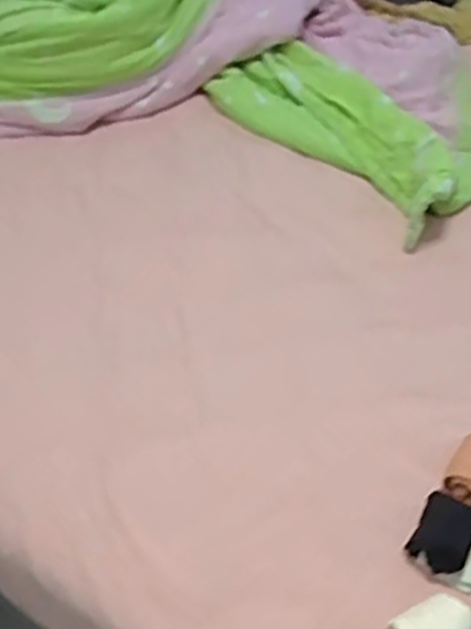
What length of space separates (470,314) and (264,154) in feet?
1.366

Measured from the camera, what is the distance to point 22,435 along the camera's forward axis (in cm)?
82.8

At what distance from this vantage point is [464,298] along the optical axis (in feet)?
3.237

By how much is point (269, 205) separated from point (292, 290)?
166 mm

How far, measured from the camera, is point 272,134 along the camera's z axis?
4.068ft

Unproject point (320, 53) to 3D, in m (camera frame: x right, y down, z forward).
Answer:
(0.137, -0.415, 1.288)

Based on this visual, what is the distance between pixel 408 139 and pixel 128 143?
0.423 meters

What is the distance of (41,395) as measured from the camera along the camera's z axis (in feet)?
2.871

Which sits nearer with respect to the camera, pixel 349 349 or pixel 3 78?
pixel 349 349

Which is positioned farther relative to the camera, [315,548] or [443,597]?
[315,548]

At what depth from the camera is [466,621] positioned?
64.1 cm

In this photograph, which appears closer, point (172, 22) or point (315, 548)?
point (315, 548)

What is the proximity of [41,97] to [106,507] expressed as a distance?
2.299 feet

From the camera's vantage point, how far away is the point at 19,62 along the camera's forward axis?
1.212 m

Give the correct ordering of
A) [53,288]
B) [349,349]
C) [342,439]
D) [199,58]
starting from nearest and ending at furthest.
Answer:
[342,439]
[349,349]
[53,288]
[199,58]

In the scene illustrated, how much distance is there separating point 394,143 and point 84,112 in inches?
18.86

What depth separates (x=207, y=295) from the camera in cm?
97.9

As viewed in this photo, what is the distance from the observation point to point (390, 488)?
77.9 centimetres

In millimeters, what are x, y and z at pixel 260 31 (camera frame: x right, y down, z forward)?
(40, -450, 1292)

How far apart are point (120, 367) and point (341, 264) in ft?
1.064

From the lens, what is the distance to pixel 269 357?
2.999 feet

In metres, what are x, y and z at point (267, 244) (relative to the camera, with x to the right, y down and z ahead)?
(0.042, -0.091, 1.032)

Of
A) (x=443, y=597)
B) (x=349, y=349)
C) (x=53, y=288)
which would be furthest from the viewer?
(x=53, y=288)
